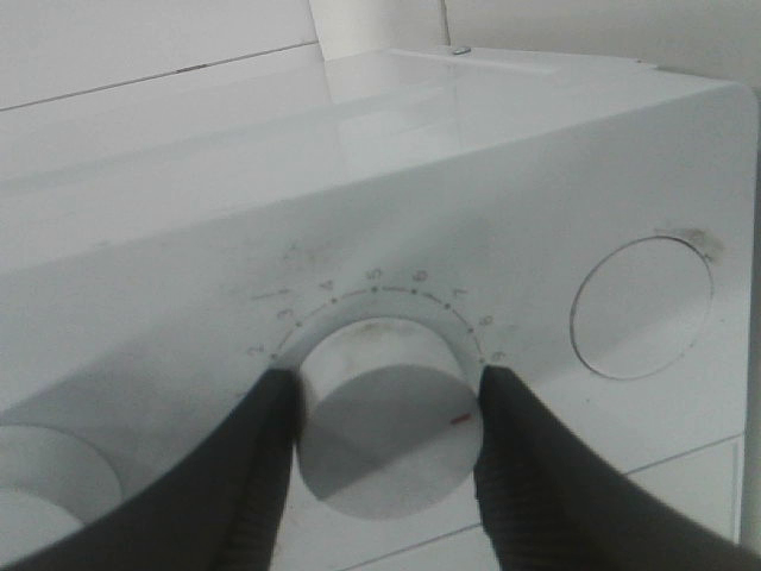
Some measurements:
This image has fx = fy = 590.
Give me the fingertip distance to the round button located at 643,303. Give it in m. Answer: 0.067
